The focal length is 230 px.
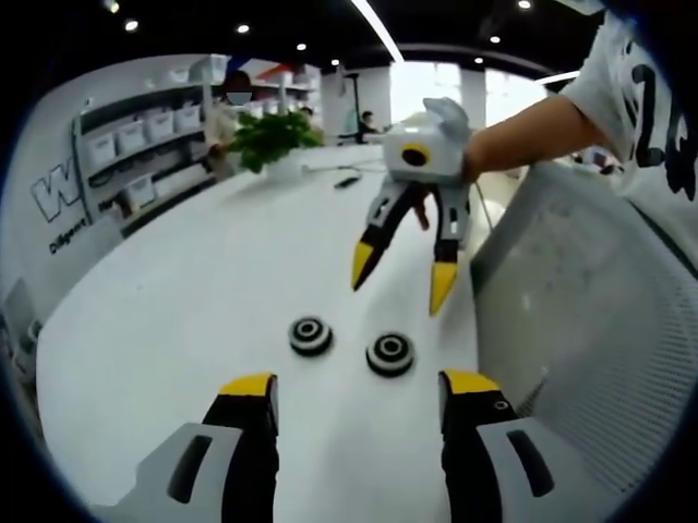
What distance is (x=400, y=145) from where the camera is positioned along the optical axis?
179mm

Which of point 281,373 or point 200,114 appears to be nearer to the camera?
point 281,373

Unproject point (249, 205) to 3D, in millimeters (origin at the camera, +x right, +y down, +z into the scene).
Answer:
(-320, -186, 636)

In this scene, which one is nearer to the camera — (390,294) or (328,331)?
(328,331)

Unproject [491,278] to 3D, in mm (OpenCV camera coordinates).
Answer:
(198, 17, 294)

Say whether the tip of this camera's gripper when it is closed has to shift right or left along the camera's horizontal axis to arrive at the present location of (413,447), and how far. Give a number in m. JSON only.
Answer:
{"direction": "right", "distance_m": 0.043}

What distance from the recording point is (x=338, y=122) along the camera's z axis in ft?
13.214

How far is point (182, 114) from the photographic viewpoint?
1381 millimetres

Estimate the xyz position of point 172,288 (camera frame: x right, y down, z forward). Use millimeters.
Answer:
(-327, 39, 321)

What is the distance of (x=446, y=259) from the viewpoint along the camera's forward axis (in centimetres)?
20.3

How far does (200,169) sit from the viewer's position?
201.3 centimetres

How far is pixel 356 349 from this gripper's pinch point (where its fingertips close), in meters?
0.109

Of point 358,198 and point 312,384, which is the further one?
point 358,198

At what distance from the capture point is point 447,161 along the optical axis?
7.04 inches

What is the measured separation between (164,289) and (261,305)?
23.6 cm

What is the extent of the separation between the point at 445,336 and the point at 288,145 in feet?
2.520

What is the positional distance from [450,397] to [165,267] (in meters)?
0.550

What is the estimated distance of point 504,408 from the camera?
63mm

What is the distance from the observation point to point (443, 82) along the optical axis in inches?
135.37

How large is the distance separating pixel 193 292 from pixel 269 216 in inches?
11.30

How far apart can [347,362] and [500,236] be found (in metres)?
0.264

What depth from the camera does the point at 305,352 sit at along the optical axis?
0.210 meters

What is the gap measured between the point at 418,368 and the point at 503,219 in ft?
0.780

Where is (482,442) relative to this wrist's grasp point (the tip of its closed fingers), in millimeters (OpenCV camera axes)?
(36, -5, -68)

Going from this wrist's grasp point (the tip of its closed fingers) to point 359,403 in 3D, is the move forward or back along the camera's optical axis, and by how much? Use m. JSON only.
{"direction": "forward", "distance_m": 0.058}

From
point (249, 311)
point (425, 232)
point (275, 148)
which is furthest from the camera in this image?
point (275, 148)

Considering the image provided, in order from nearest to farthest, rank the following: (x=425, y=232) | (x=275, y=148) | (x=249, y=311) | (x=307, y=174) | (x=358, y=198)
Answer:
(x=249, y=311) < (x=425, y=232) < (x=358, y=198) < (x=275, y=148) < (x=307, y=174)
